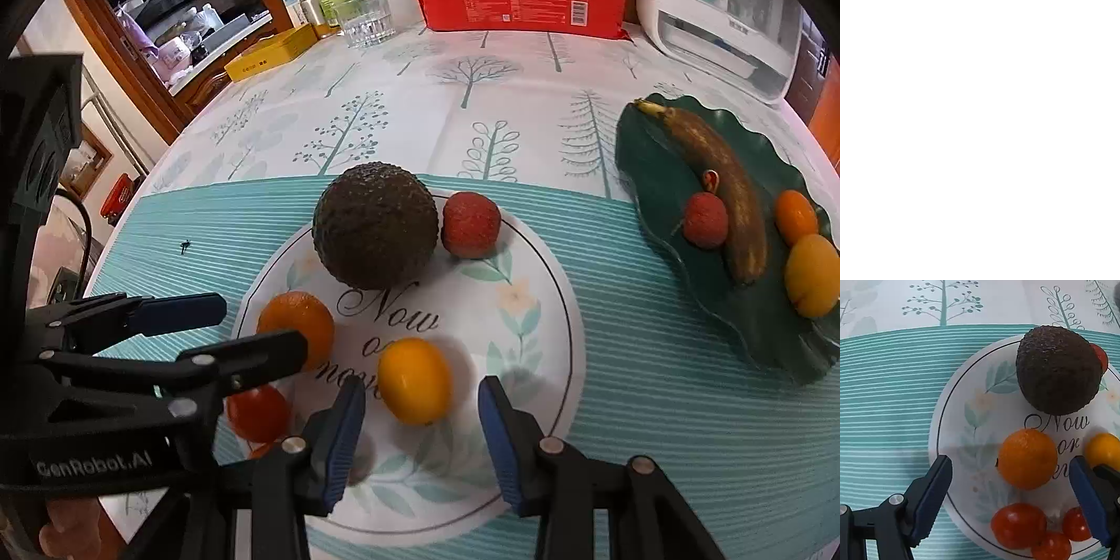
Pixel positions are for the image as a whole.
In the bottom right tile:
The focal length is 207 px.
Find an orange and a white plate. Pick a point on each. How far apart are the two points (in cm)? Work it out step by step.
Orange: pixel (1027, 462), depth ≈ 11.9 cm
White plate: pixel (955, 413), depth ≈ 15.3 cm
Gap across the image ≈ 5.8 cm
Depth gap = 15.3 - 11.9 = 3.4 cm
Distance = √(gap across the image² + depth gap²) = √(5.8² + 3.4²) = 6.7 cm
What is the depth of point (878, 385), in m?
0.148
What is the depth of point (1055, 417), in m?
0.166
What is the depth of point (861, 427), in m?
0.136
